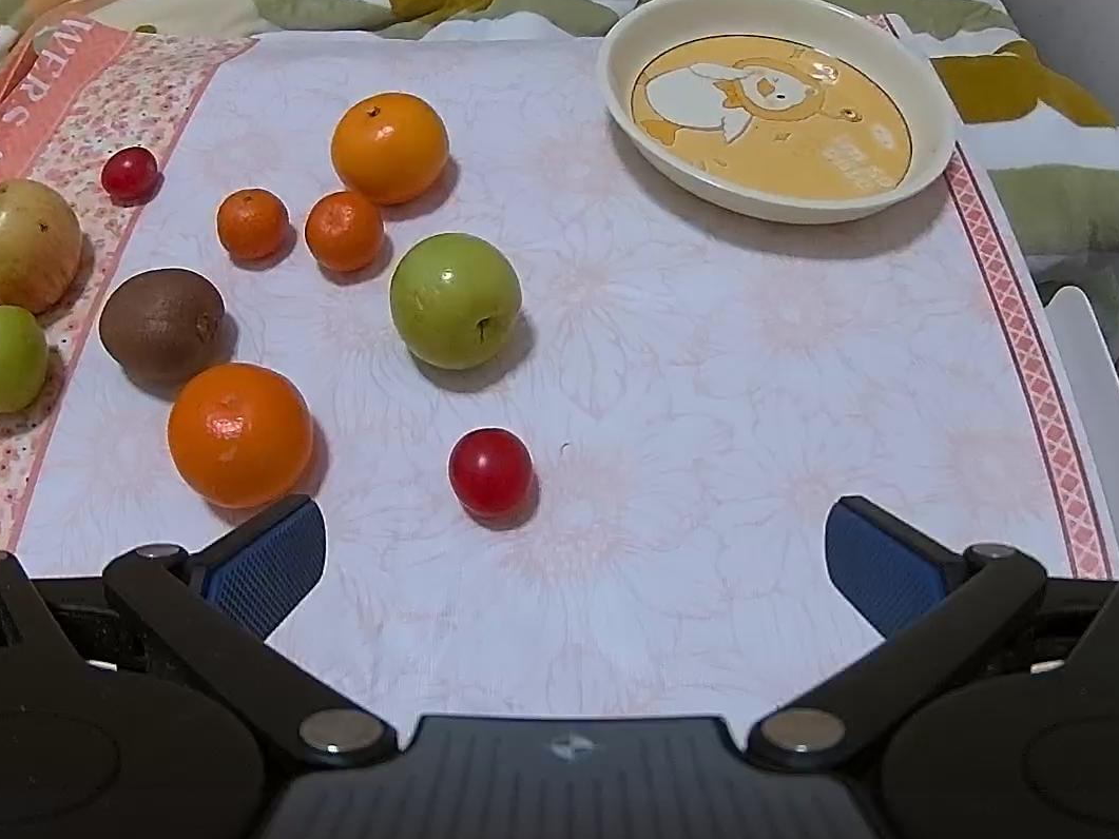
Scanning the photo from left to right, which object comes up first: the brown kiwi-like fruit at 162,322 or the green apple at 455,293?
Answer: The brown kiwi-like fruit.
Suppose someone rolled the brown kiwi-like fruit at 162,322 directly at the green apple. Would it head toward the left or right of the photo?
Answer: Right.
